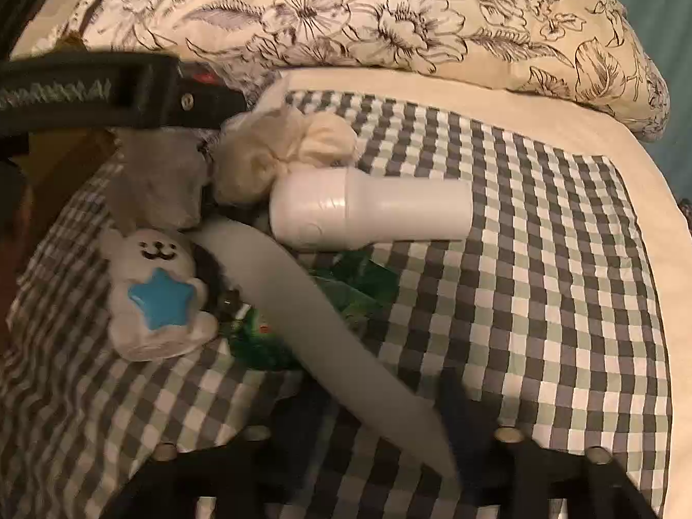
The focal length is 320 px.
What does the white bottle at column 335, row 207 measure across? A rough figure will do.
about 3 cm
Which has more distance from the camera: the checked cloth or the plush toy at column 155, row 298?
the checked cloth
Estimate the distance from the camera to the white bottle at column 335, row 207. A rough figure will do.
about 14 cm
